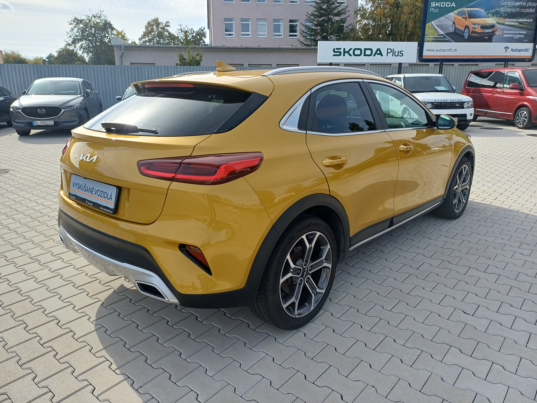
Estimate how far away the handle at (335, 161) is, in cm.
214.5
